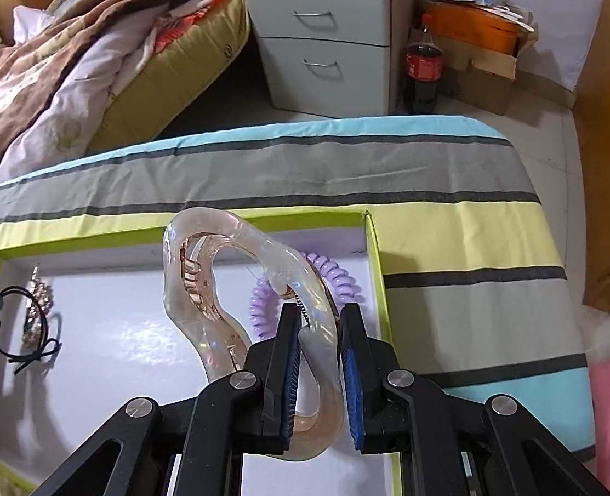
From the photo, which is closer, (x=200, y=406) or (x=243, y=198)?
(x=200, y=406)

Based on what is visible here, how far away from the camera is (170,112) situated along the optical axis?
703 millimetres

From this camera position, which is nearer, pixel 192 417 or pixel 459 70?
pixel 192 417

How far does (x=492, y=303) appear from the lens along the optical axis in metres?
0.149

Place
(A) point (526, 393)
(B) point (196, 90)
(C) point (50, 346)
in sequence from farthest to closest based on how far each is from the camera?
(B) point (196, 90), (C) point (50, 346), (A) point (526, 393)

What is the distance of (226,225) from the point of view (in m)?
0.121

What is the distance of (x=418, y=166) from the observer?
198mm

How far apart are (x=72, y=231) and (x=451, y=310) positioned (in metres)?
0.261

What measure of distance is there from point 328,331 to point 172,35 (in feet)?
2.700

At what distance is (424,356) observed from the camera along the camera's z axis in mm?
143

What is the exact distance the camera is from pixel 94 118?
1.685 feet

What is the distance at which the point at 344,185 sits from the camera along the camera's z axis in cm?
19.8

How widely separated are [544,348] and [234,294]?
0.162 m

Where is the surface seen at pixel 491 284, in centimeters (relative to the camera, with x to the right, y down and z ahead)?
(9.5, 2.0, 15.4)

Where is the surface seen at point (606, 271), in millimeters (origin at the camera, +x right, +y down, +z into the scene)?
(615, 58, 484)

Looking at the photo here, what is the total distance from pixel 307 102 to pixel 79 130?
0.662 m

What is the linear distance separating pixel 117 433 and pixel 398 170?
0.636 ft

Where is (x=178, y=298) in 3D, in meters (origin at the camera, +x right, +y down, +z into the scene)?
(-0.047, 0.019, 0.118)

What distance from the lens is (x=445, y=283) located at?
159 millimetres

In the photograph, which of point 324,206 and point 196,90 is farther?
point 196,90

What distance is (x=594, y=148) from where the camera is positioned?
25.31 inches

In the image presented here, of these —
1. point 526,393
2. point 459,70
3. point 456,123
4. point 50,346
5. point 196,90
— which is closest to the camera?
point 526,393

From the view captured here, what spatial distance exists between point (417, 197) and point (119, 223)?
0.198 metres
